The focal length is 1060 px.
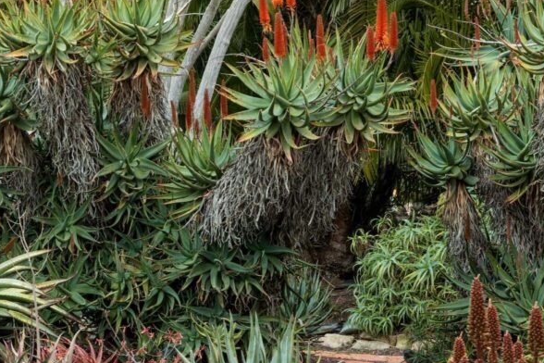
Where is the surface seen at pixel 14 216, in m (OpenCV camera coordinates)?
(-2.12, 0.28, 8.61)

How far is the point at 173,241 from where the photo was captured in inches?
344

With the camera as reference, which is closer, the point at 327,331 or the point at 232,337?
the point at 232,337

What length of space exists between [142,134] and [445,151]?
8.08 ft

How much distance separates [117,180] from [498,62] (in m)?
3.28

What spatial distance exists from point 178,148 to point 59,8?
144 centimetres

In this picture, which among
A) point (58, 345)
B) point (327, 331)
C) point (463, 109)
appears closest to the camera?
point (58, 345)

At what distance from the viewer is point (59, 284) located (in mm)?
8244

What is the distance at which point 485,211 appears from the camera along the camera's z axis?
9.09 meters

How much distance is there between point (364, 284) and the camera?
13487 millimetres

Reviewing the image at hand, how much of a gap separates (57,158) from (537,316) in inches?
249

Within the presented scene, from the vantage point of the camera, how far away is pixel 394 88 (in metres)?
8.09

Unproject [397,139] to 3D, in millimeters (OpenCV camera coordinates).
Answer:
(1743, -580, 15285)

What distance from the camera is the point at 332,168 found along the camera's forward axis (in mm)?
8284

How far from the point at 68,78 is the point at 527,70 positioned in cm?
348

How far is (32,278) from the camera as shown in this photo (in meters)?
7.37

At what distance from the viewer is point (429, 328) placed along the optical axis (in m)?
9.18

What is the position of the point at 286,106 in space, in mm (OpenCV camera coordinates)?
(98, -537, 7819)

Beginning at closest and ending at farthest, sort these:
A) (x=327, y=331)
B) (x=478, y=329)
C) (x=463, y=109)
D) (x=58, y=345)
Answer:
(x=478, y=329) → (x=58, y=345) → (x=463, y=109) → (x=327, y=331)

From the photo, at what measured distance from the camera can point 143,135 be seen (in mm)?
8798

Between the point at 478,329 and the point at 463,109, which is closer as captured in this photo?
the point at 478,329

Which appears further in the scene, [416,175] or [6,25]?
[416,175]

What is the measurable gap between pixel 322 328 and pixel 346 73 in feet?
8.89
